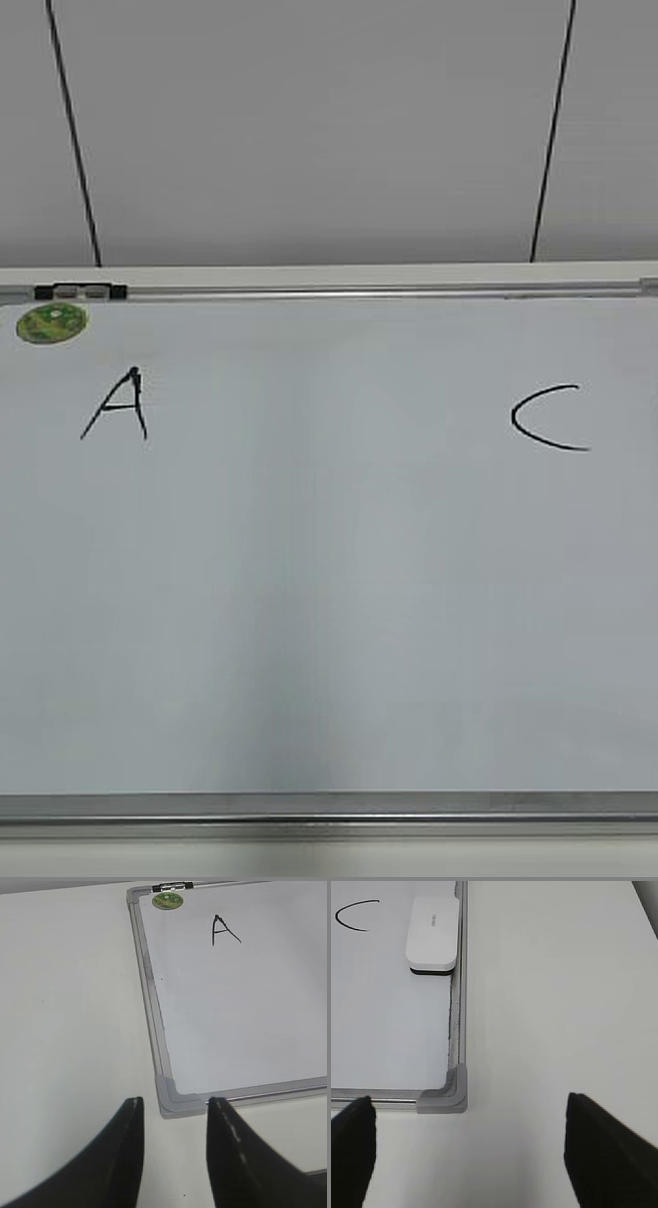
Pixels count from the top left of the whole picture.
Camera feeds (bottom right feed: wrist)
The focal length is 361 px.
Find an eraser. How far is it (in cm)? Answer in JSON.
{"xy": [433, 932], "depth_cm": 45.4}
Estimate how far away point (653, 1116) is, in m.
0.352
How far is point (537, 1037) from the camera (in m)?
0.400
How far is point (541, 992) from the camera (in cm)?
43.8
